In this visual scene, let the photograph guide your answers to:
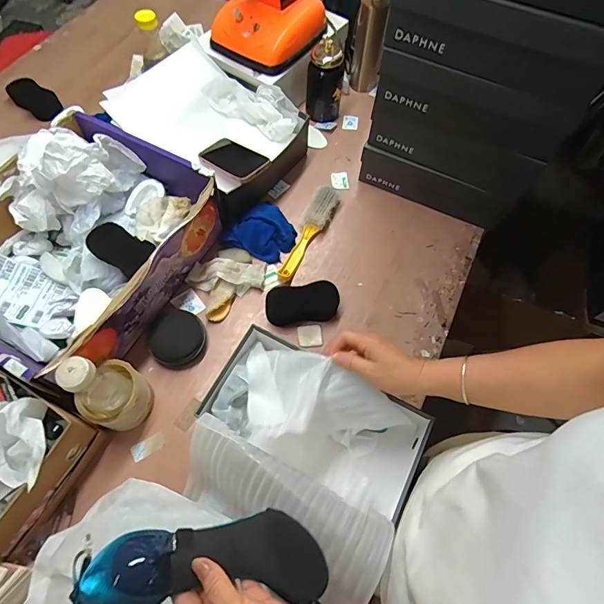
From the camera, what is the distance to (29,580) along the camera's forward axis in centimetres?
47.4

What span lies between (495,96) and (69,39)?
1.06 meters

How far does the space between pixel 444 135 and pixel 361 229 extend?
0.728 feet

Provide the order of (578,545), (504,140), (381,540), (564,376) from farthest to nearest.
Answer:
(504,140), (381,540), (564,376), (578,545)

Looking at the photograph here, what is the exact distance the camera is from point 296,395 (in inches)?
20.71

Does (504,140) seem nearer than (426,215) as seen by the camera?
Yes

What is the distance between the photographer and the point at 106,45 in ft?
3.40

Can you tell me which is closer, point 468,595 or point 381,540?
point 468,595

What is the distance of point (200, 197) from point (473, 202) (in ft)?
1.66

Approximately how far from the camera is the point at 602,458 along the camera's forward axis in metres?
0.24

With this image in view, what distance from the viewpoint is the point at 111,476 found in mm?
590

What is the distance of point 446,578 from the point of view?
0.33 m

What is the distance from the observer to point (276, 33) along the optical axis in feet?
2.62

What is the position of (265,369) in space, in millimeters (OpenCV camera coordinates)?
(-50, 93, 550)

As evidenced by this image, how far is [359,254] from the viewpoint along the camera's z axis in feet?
2.53

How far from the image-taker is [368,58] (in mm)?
879

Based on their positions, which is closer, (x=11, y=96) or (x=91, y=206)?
(x=91, y=206)

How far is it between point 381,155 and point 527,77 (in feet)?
0.89

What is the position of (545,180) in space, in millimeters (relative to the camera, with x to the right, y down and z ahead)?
(606, -302, 995)

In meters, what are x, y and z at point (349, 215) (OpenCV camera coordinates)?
(0.096, -0.174, 0.809)

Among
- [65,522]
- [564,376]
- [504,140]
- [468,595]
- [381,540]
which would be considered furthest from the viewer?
[504,140]

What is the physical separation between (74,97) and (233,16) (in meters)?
0.45

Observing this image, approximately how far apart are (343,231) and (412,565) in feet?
1.86
